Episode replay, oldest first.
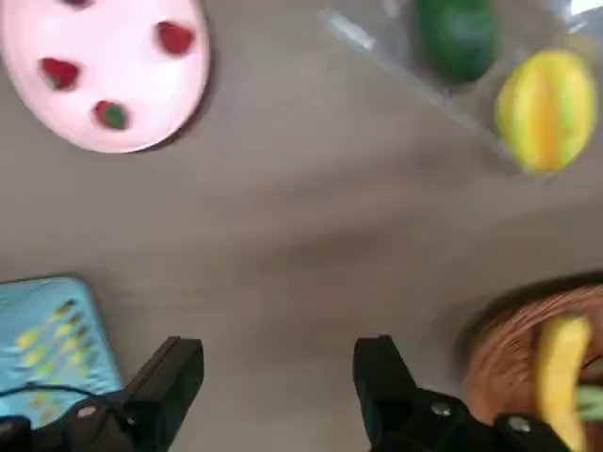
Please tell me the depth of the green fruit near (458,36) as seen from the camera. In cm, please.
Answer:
29.1 centimeters
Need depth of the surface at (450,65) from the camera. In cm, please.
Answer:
30.6 centimeters
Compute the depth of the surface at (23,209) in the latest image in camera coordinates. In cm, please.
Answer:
42.5 centimeters
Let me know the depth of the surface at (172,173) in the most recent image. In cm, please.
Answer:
41.1 centimeters
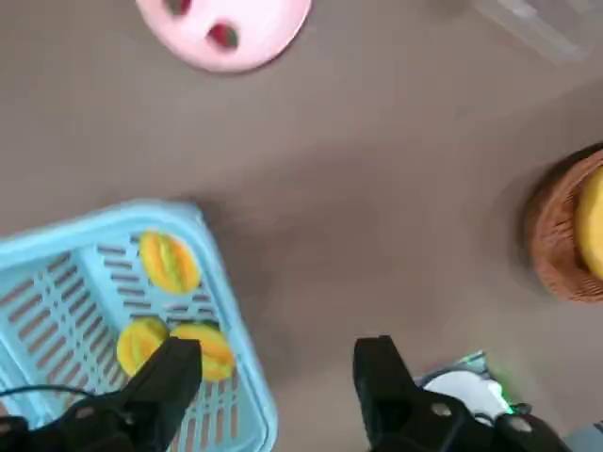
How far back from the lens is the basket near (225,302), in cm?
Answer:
34.6 centimeters
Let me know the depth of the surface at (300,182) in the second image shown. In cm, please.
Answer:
50.2 centimeters
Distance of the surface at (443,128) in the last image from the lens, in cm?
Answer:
50.7 centimeters
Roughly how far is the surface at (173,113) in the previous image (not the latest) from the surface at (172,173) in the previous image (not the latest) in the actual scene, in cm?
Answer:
6.7 centimeters
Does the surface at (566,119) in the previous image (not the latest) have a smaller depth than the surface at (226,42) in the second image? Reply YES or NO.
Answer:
YES
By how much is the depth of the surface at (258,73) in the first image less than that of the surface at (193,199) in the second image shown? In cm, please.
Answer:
10.7 centimeters
